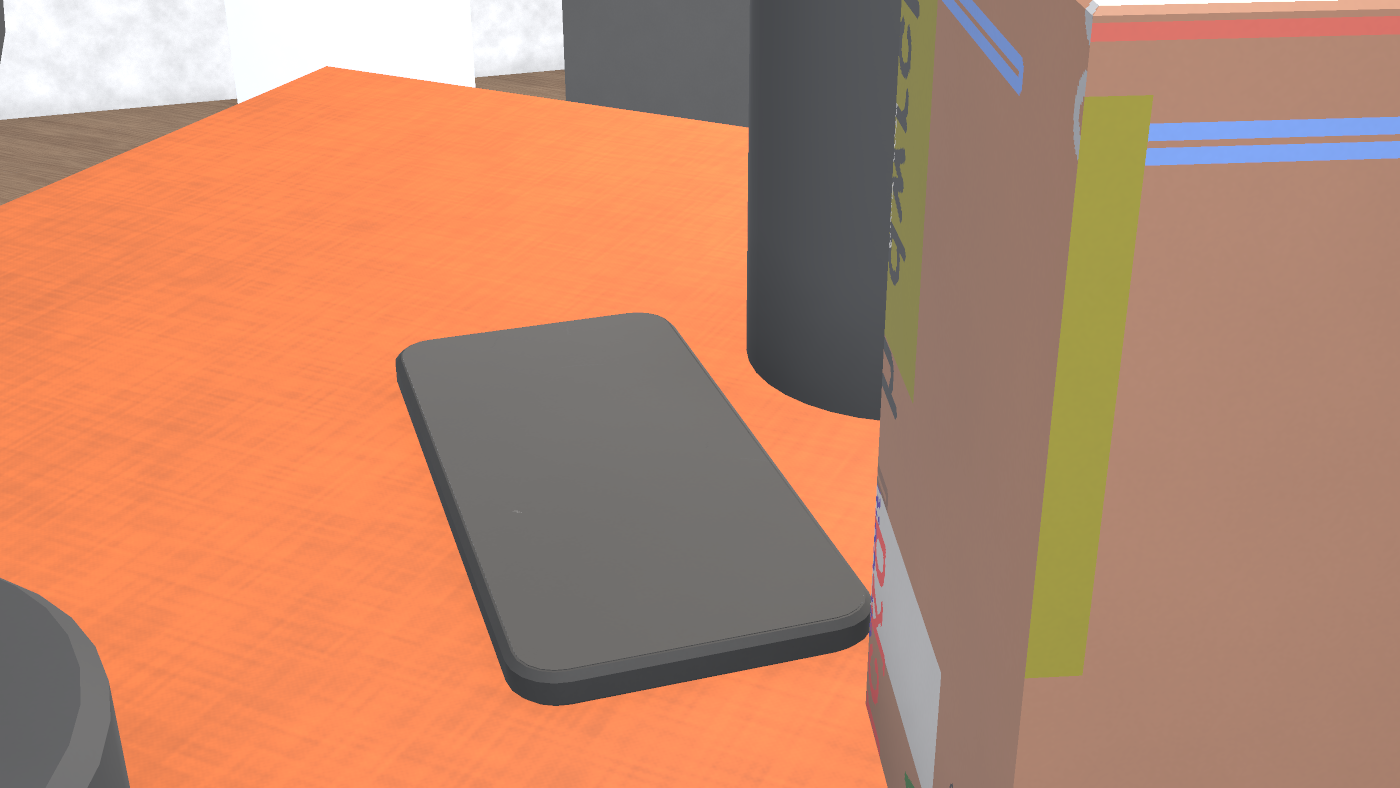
Operator: What's the range from the camera to the phone at (619, 511) (inches)?
Robot: 14.9 in
Operator: Between the phone at (619, 511) and point (925, 726), how far is it (inches)?
Robot: 4.9 in
Operator: how far away is point (846, 181) from the camera in this shot
Use inches.
Robot: 16.1 in
Operator: Range to point (925, 726) (inches)?
Robot: 10.6 in
Operator: Tell me the distance from the camera to point (1113, 125). Use inches.
Robot: 6.8 in
